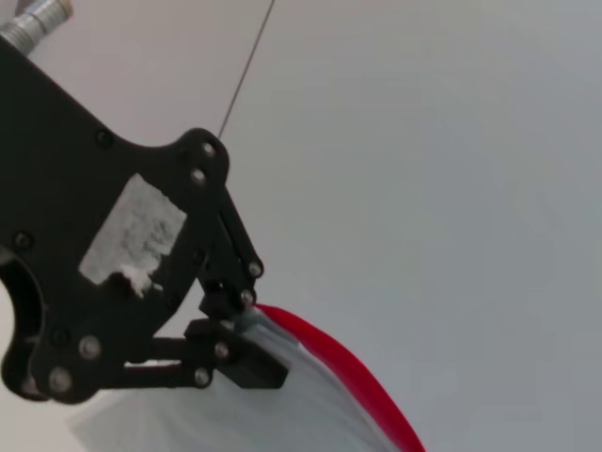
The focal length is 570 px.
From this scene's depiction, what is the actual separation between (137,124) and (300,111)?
0.16 meters

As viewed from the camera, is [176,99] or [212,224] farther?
[176,99]

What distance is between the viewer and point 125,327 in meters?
0.11

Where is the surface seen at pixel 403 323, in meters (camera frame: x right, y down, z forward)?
(0.064, 0.064, 0.380)

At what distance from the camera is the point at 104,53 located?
51.5 cm

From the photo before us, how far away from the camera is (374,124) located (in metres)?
0.39

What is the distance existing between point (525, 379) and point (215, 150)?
27.7cm

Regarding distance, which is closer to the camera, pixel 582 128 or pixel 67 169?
pixel 67 169

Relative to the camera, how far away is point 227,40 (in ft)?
1.47

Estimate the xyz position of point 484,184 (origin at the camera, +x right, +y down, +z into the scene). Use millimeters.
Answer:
(110, -27, 353)

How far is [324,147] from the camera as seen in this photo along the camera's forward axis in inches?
16.18

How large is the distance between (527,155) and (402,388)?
16.9 centimetres

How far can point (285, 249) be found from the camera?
0.43 m

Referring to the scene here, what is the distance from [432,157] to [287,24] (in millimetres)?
154

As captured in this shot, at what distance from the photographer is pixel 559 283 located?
33.1cm

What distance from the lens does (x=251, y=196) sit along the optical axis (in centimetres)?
44.4

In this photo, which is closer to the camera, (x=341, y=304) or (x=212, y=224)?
(x=212, y=224)

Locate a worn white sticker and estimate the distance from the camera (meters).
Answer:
(132, 240), 0.116 meters
